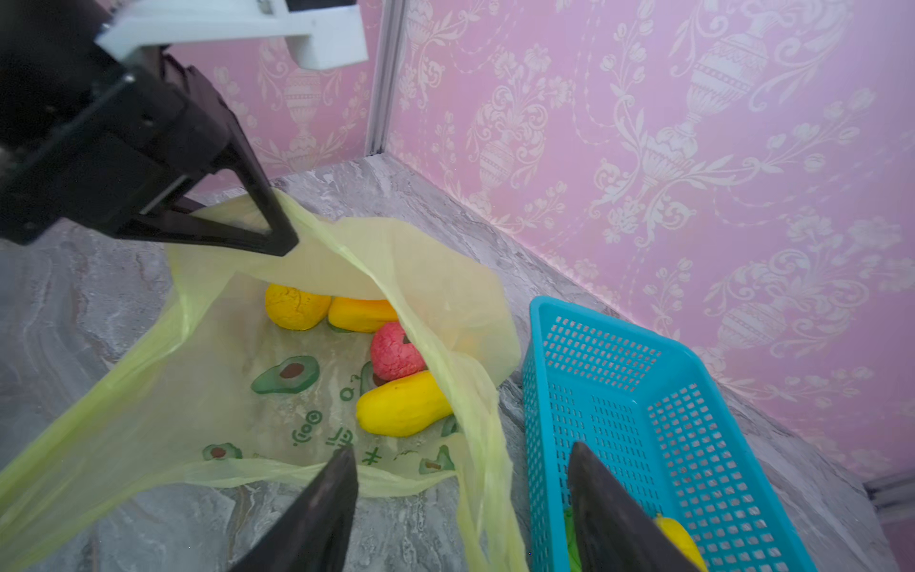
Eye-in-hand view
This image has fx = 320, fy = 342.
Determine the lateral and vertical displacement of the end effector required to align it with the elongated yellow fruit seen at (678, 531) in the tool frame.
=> 23.2 cm right; 28.6 cm down
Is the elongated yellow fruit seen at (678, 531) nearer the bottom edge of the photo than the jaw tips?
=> yes
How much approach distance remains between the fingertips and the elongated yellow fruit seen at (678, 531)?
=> approx. 12.5 cm
